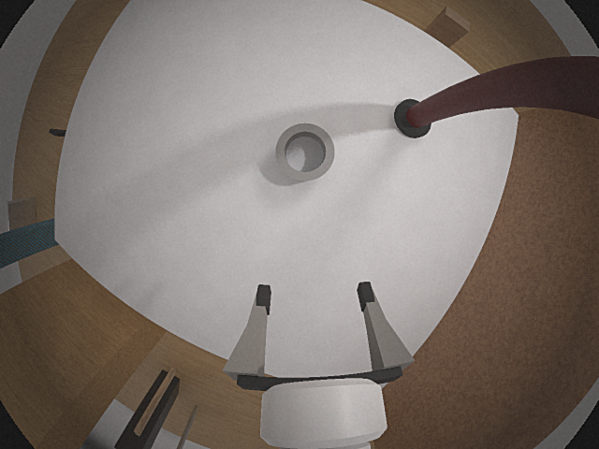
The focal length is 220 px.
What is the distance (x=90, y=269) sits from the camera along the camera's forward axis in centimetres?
49.7

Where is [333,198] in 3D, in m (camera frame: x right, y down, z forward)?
(0.071, -0.053, 0.442)

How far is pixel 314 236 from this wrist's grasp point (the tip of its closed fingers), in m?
0.317

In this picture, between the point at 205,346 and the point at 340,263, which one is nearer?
the point at 340,263

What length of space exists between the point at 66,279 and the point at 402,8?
2.908 metres

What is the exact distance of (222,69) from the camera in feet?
1.256

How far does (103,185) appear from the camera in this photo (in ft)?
1.436

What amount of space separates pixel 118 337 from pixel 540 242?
1634 millimetres

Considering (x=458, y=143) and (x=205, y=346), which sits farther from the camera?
(x=205, y=346)

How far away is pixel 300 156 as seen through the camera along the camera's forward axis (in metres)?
0.426

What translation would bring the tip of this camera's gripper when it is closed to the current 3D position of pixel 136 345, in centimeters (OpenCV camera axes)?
(-93.9, 64.5, 69.8)

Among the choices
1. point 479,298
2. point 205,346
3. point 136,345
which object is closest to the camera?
point 479,298

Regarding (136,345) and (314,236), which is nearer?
(314,236)

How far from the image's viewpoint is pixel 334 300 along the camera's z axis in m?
0.491

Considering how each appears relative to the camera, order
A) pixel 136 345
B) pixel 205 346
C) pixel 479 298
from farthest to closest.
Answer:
pixel 136 345, pixel 205 346, pixel 479 298

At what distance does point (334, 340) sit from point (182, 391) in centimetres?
226.7

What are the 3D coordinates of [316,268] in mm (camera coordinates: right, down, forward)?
(39, 99, 474)

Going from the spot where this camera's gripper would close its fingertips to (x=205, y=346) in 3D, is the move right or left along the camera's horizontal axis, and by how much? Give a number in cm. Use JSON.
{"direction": "left", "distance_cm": 29.2}

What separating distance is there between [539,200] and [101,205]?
46.83 inches

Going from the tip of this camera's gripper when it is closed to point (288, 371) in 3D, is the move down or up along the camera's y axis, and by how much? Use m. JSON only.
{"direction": "down", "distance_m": 0.401}

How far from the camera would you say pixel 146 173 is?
0.433m

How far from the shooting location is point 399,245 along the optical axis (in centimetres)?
46.2

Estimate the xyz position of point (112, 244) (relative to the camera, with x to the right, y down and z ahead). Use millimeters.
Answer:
(-557, 60, 473)

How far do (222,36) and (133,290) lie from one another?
29.36 inches

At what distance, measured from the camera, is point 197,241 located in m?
0.466

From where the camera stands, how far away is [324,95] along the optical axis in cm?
39.7

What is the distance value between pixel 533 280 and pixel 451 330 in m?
0.270
